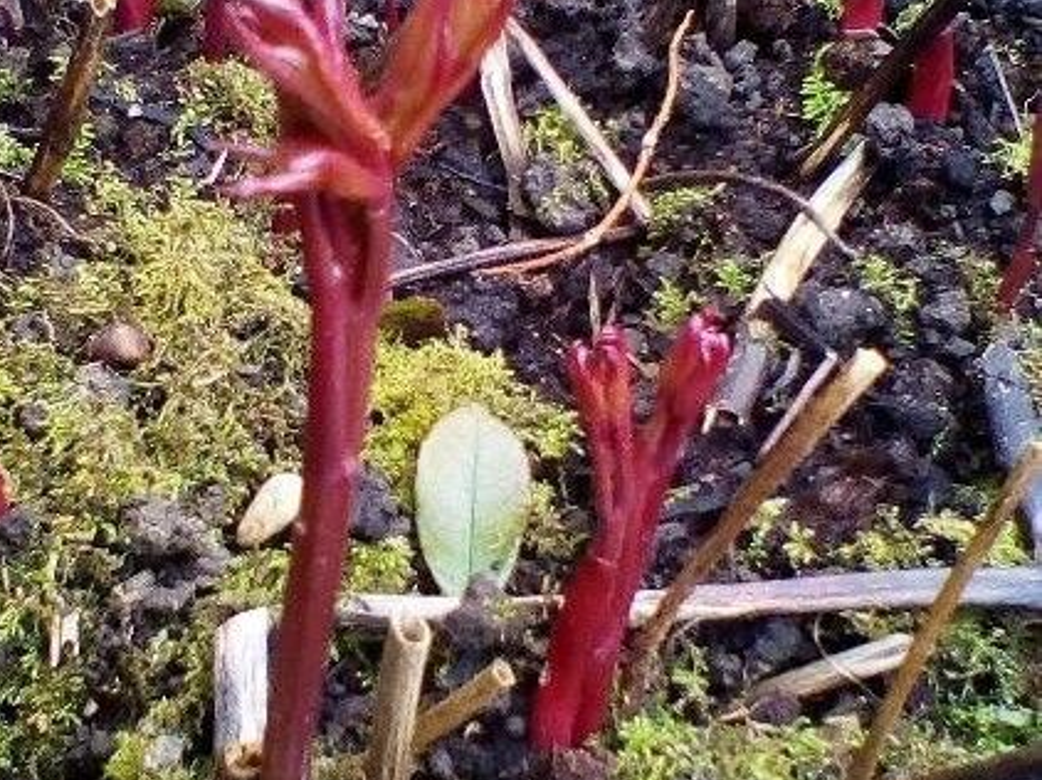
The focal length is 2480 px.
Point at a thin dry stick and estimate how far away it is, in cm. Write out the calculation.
Location: (749, 507)
Edge pixels: (625, 709), (867, 351)
Apparent span = √((867 − 625)² + (709 − 351)²) = 432 px
Actual span ≈ 7.0 cm
Depth = focal length × actual span ÷ apparent span = 2480 × 7.0 ÷ 432 = 40.2 cm
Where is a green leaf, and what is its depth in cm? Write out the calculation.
Location: (472, 499)
Edge pixels: (460, 593), (475, 406)
Apparent span = √((475 − 460)² + (593 − 406)²) = 188 px
Actual span ≈ 3.6 cm
Depth = focal length × actual span ÷ apparent span = 2480 × 3.6 ÷ 188 = 47.5 cm
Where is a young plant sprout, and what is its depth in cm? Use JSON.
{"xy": [346, 317], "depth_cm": 32.7}
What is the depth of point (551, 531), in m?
0.477
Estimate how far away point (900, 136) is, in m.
0.548
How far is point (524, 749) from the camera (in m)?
0.436
